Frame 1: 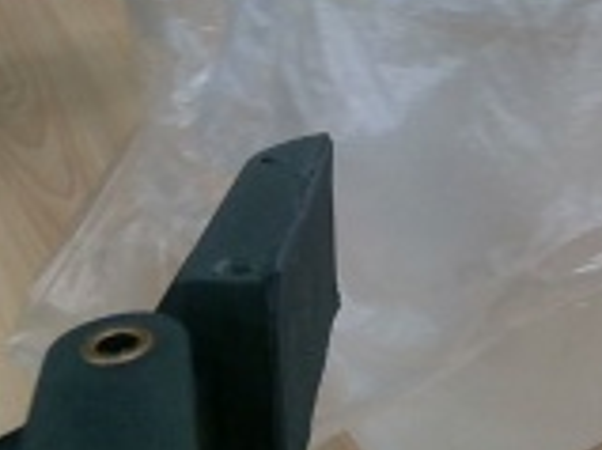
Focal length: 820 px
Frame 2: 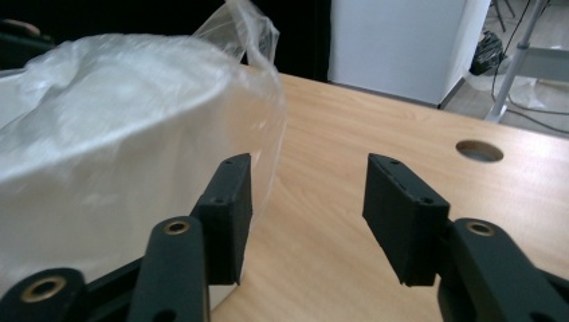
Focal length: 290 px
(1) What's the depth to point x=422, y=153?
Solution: 13.7 inches
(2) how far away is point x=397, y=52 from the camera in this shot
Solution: 65.5 inches
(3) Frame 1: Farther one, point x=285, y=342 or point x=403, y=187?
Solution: point x=403, y=187
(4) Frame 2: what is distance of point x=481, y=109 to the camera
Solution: 66.2 inches
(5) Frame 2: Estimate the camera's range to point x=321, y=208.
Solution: 11.2 inches
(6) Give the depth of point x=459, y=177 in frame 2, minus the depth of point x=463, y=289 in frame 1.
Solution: 6.3 inches
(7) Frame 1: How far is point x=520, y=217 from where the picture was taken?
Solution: 5.5 inches
